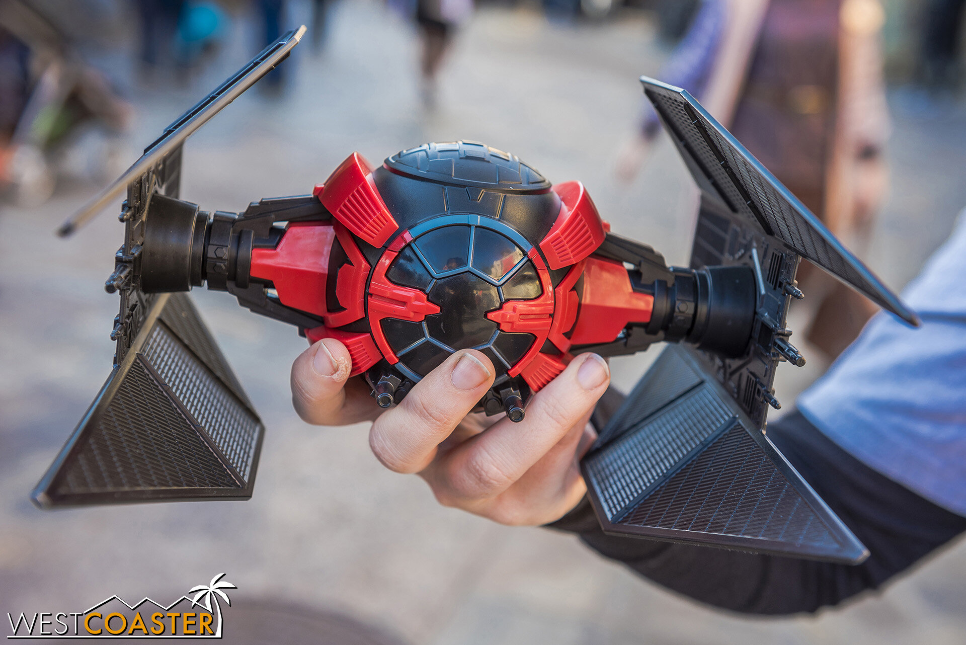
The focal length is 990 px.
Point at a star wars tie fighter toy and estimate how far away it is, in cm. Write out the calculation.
Pixel: (487, 298)
Endpoints: (108, 285), (913, 319)
Size in pixels = sqrt((913 - 108)^2 + (319 - 285)^2) = 806 px
True size ≈ 26.0 cm
Distance = focal length * true size / size in pixels = 990 * 26.0 / 806 = 31.9 cm
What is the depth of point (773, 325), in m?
0.32
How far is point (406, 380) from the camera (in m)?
0.32
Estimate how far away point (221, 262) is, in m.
0.32
